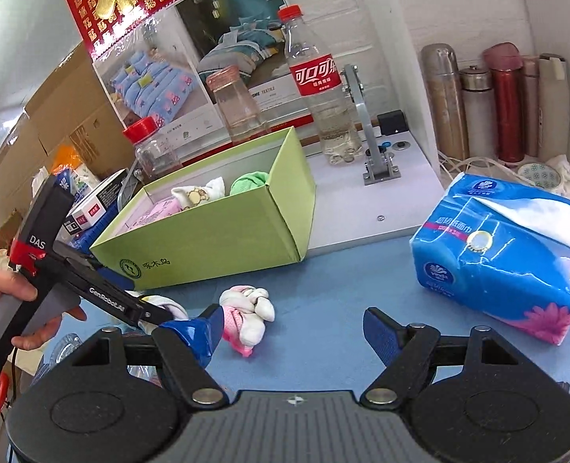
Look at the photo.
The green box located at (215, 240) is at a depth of 0.275 metres.
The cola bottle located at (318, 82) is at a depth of 0.341 metres.
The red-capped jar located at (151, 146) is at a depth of 0.451 metres.
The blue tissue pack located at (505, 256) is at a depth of 0.145 metres.
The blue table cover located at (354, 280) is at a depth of 0.256 metres.
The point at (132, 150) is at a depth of 0.585 metres.
